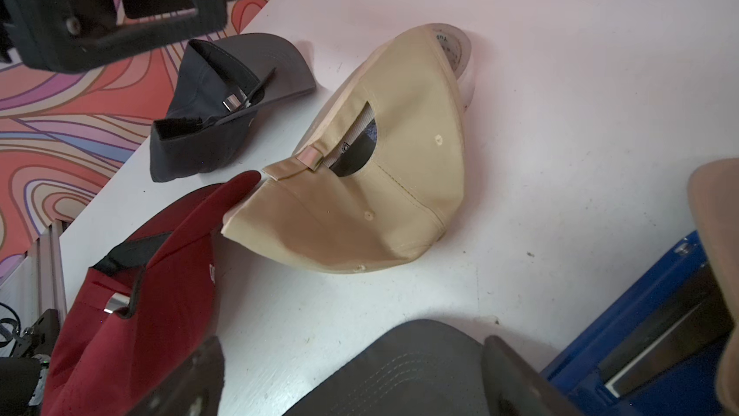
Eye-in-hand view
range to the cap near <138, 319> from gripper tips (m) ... 0.177
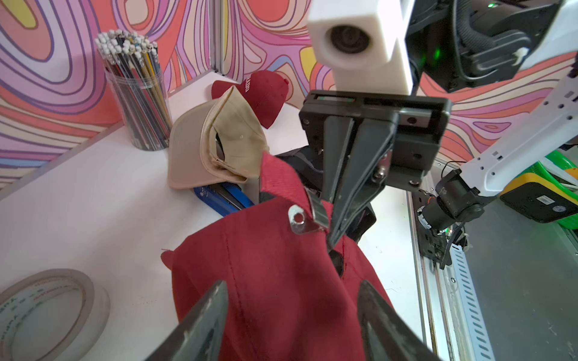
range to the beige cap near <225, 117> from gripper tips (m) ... 0.399
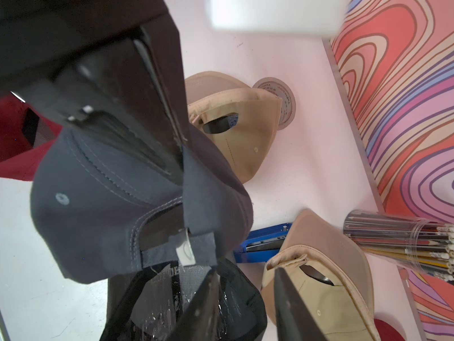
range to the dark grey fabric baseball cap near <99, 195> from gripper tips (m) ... 0.113
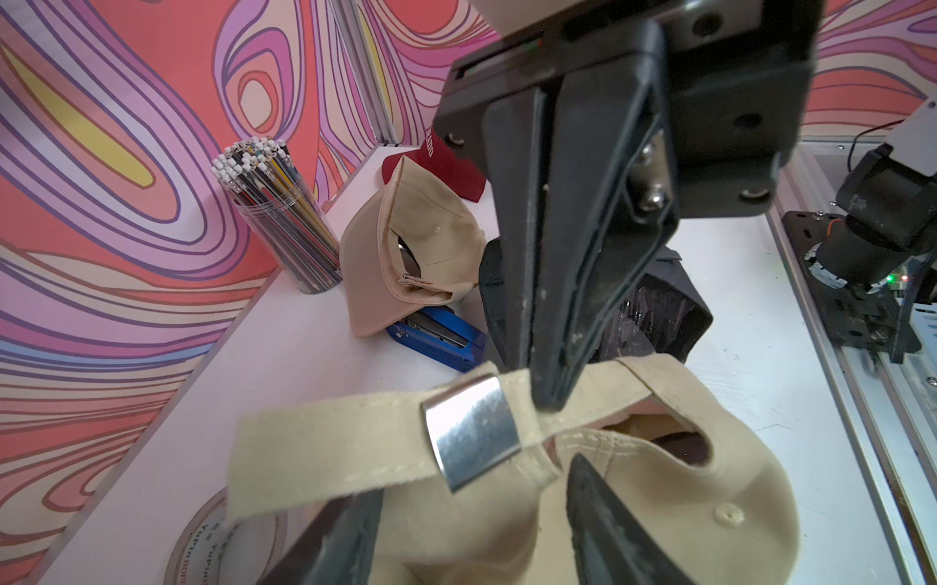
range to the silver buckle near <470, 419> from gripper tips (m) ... 0.030
